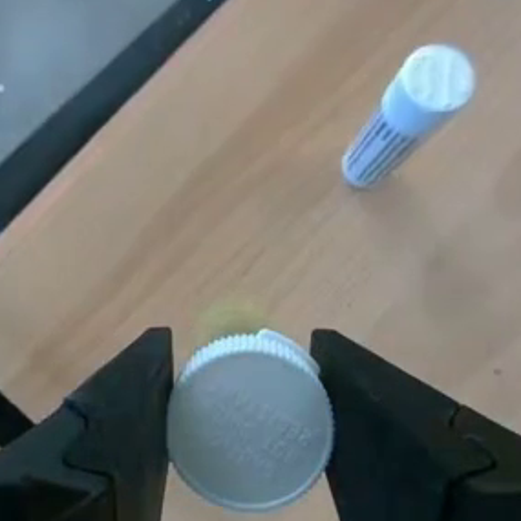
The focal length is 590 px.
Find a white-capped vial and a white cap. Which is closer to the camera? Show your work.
White-capped vial: pixel (432, 88), depth ≈ 14.6 cm
White cap: pixel (249, 426), depth ≈ 8.9 cm
Comparison: 8.9 < 14.6
Closer to the camera: white cap
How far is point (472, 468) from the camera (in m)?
0.060
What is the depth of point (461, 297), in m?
0.209
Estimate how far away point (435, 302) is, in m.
0.209
